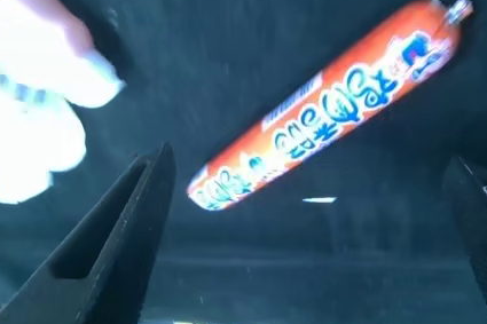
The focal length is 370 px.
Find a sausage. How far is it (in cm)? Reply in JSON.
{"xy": [405, 49], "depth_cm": 13.3}
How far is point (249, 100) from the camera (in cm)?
19.0
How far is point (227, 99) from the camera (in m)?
0.193
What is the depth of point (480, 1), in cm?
13.3
